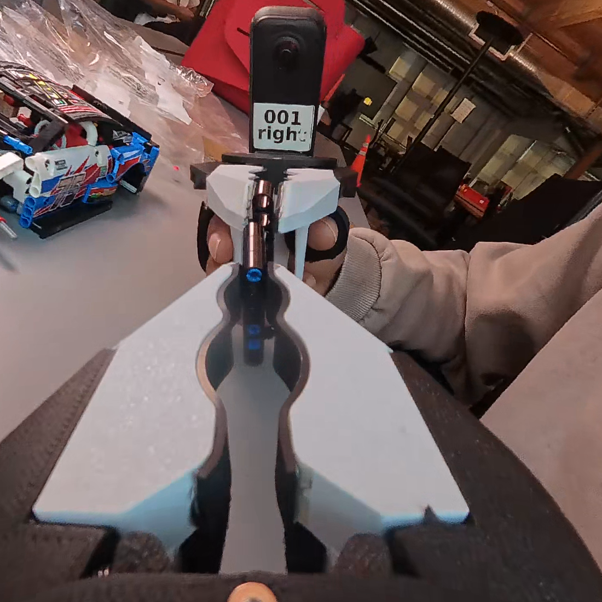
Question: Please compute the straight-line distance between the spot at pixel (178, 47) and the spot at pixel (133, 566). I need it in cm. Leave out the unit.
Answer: 168.8

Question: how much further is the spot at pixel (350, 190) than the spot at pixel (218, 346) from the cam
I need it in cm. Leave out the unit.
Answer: 14.2

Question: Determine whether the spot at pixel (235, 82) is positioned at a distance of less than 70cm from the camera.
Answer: Nope

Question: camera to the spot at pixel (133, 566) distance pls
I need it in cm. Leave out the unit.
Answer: 5.5

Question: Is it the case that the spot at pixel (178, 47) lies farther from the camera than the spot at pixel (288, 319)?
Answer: Yep

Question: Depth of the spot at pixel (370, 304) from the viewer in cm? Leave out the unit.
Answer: 36.9

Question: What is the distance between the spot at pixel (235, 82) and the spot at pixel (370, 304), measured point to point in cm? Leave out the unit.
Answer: 78.8

